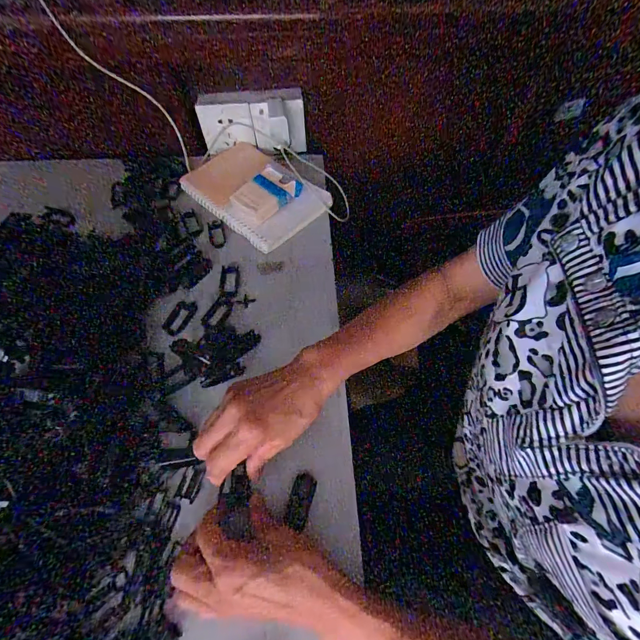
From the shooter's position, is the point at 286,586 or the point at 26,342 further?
the point at 26,342

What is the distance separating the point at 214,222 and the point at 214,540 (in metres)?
0.407

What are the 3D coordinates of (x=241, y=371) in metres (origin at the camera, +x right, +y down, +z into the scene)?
(-0.091, 0.060, 0.393)

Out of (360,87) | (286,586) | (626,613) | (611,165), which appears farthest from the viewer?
(360,87)

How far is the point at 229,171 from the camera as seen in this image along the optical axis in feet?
1.868

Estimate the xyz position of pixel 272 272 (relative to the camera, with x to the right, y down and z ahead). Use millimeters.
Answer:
(-66, -66, 470)

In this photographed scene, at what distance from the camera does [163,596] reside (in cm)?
29.3

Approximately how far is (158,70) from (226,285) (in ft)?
1.124

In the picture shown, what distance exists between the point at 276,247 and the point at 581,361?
38.1cm

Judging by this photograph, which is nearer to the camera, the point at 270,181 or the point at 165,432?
the point at 165,432

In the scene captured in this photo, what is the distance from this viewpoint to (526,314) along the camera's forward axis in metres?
0.250

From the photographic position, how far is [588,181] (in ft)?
0.735

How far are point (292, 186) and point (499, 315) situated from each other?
35.5 centimetres

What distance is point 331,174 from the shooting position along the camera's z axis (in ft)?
1.890

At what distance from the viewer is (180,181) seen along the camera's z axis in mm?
543

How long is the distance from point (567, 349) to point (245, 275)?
1.194 feet

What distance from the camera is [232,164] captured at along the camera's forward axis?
575mm

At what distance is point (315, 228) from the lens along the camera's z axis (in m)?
0.513

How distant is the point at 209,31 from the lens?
1.399 ft

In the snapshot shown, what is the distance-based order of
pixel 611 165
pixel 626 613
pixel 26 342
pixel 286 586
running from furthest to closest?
pixel 26 342 → pixel 286 586 → pixel 611 165 → pixel 626 613

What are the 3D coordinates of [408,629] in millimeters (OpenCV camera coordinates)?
(65, 228, 250)

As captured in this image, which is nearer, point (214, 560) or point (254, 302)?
point (214, 560)

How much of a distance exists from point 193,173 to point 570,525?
59.8 centimetres
